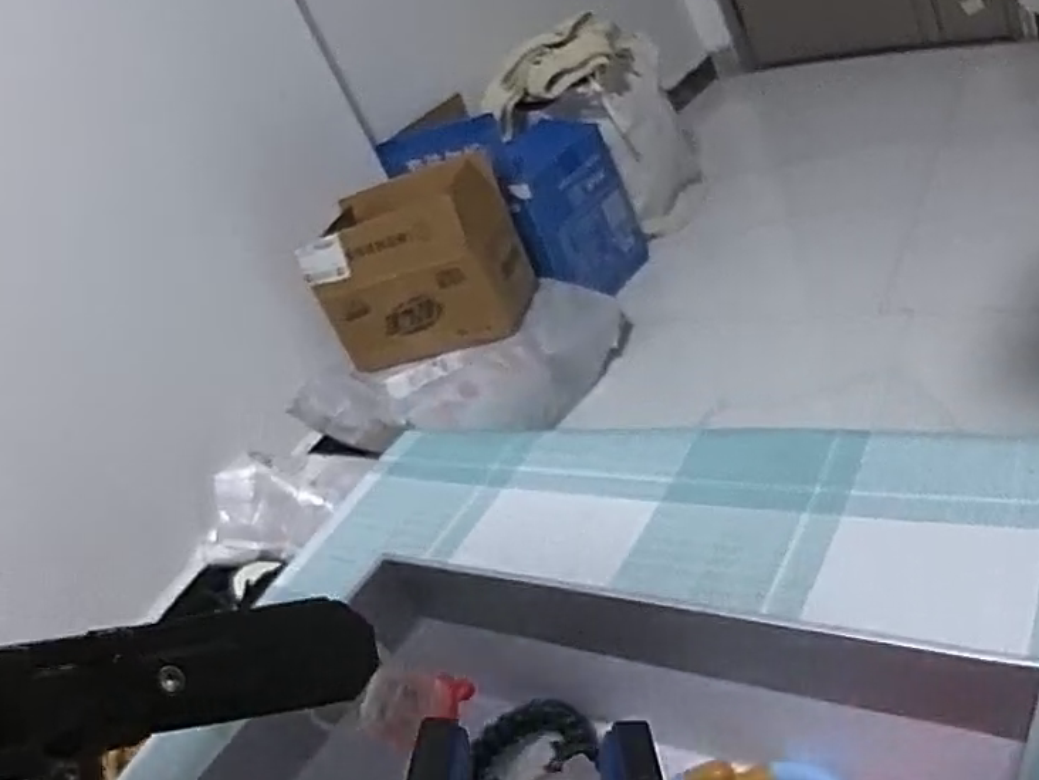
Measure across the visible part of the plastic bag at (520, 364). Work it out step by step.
Physical size: about 43.7 cm
Edge pixels: (344, 440), (625, 320)
Size in the image = sqrt((625 - 344)^2 + (440 - 320)^2) = 306 px
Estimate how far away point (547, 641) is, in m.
0.23
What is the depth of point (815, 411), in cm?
101.3
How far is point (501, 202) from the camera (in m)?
1.20
